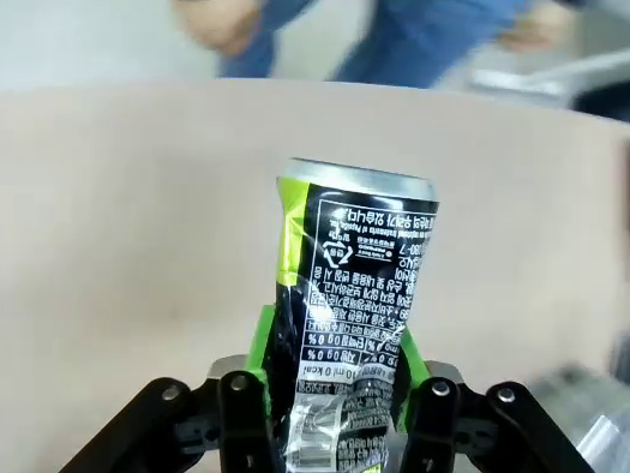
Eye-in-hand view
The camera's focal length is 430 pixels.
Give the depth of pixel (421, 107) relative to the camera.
Pixel (421, 107) sits about 293 millimeters away.
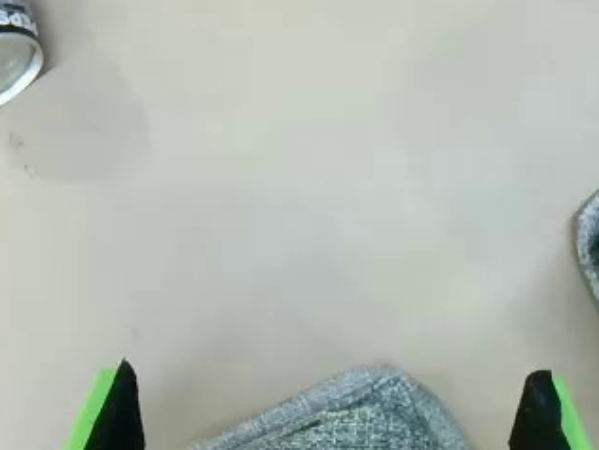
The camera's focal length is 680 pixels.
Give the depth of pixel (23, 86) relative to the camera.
Pixel (23, 86) sits about 258 millimeters away.
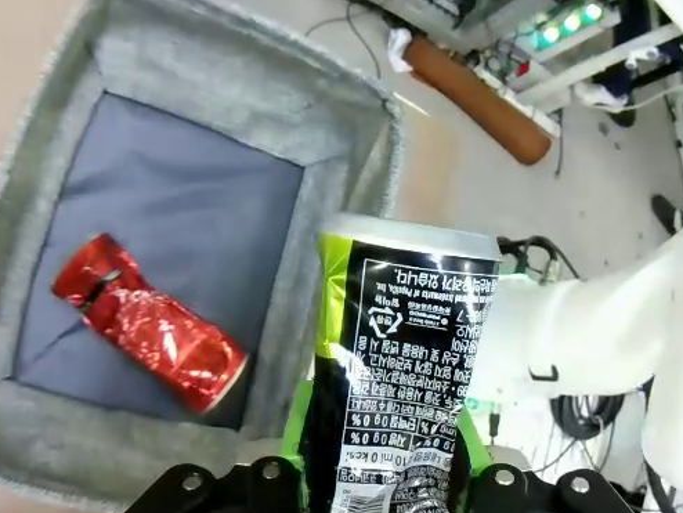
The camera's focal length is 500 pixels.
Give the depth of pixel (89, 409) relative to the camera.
Pixel (89, 409) sits about 301 millimeters away.
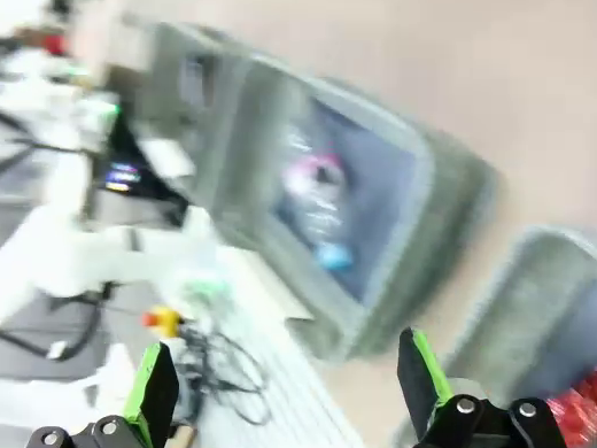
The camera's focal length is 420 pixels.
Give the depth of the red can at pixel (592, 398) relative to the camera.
The red can at pixel (592, 398) sits about 192 millimeters away.
